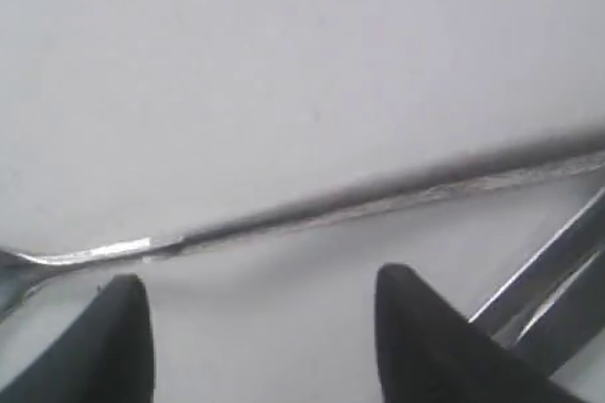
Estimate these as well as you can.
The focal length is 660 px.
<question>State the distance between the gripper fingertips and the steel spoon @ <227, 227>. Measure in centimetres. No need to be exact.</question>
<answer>5</answer>
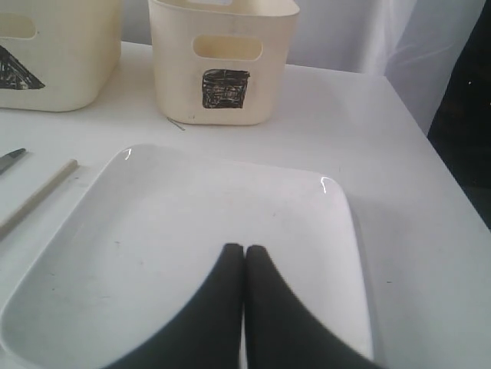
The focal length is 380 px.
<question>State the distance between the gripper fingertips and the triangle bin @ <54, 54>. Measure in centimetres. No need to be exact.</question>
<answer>40</answer>
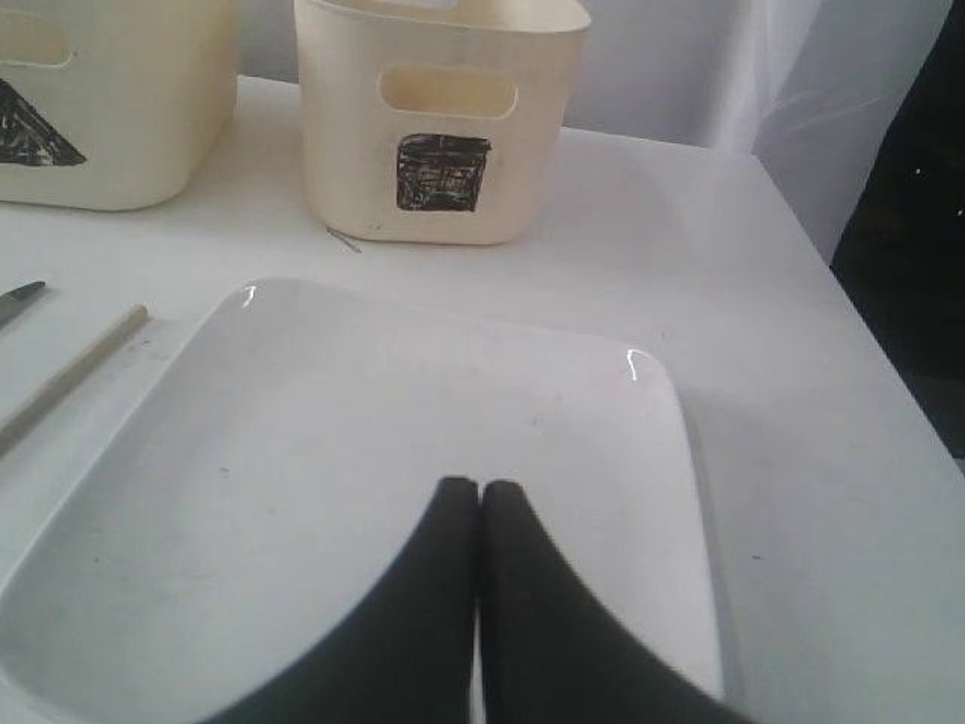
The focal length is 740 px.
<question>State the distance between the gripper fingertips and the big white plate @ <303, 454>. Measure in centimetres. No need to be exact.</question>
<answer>23</answer>
